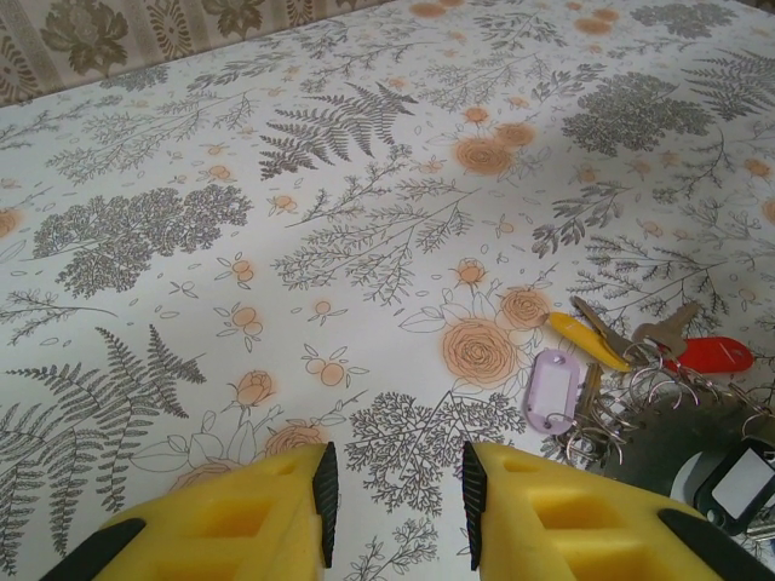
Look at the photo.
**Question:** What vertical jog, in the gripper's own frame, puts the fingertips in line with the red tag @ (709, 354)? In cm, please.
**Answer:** down: 6.6 cm

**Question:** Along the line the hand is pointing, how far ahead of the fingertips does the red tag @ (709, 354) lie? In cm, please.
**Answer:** 13.9 cm

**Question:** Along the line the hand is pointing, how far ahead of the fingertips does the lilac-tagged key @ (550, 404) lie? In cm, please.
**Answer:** 11.4 cm

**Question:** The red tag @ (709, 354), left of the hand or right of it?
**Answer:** right

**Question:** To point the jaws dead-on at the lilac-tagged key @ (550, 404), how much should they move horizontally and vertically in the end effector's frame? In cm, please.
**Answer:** right: 7.6 cm, down: 7.9 cm

